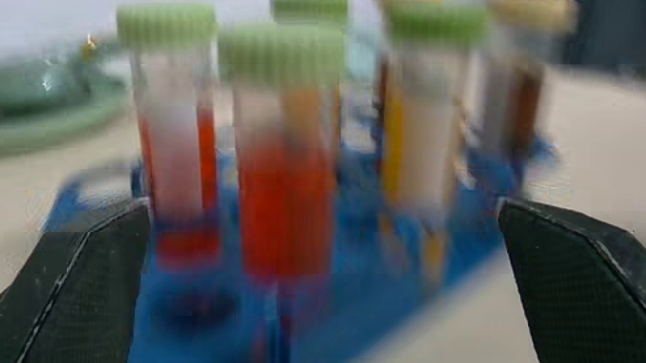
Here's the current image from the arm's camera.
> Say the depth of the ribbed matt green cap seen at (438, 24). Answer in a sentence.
The ribbed matt green cap seen at (438, 24) sits about 0.178 meters away.
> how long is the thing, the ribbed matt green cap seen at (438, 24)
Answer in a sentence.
It measures roughly 0.035 meters.
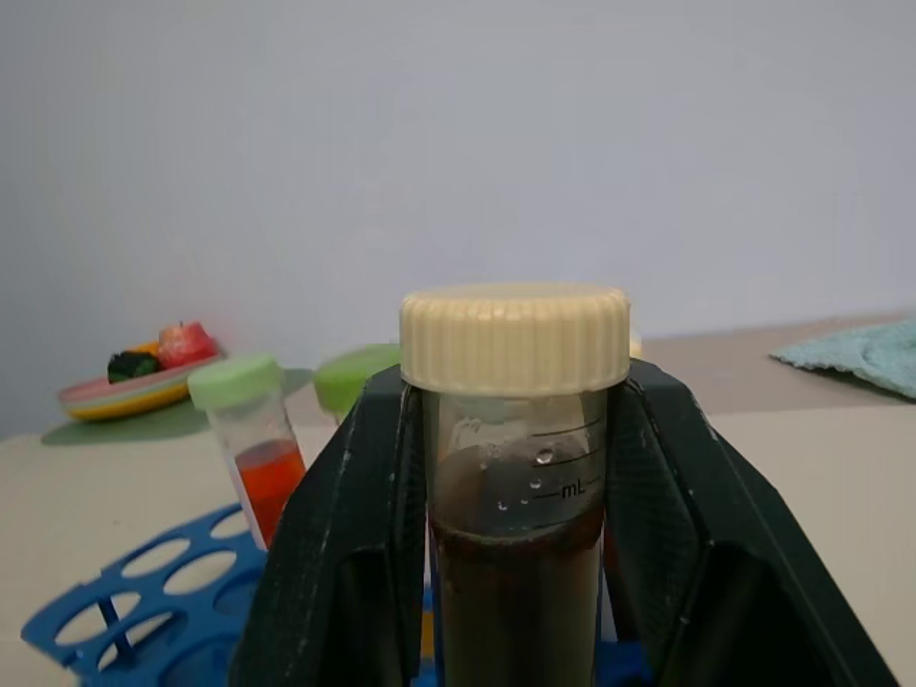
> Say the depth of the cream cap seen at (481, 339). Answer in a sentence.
The cream cap seen at (481, 339) sits about 0.071 meters away.
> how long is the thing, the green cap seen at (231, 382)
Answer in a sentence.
It measures roughly 0.035 meters.
